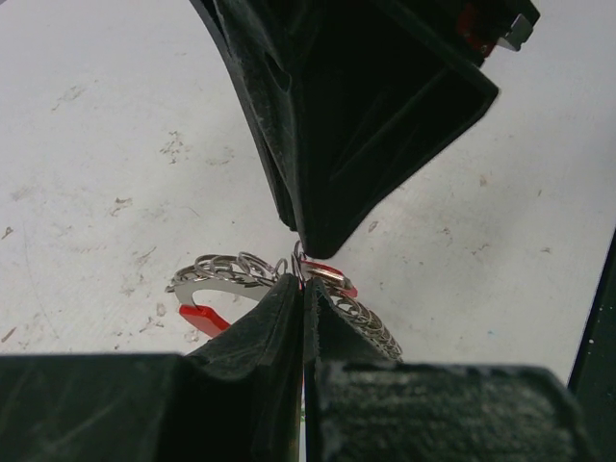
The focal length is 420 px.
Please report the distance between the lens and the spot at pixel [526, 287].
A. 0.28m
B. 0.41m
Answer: A.
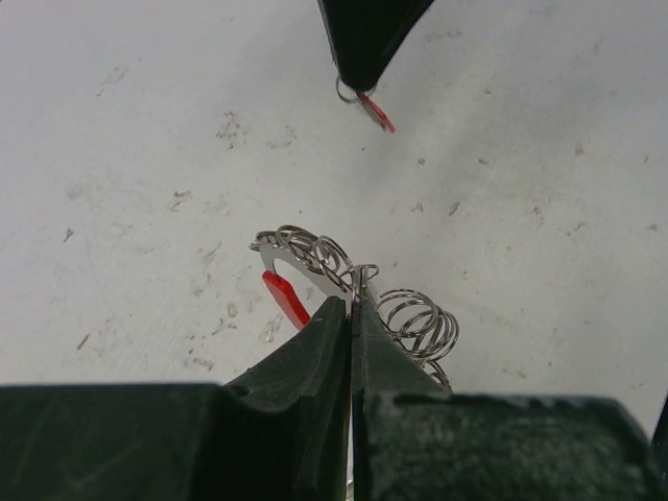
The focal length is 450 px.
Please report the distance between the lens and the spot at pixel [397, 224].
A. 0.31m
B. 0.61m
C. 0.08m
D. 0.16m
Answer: A.
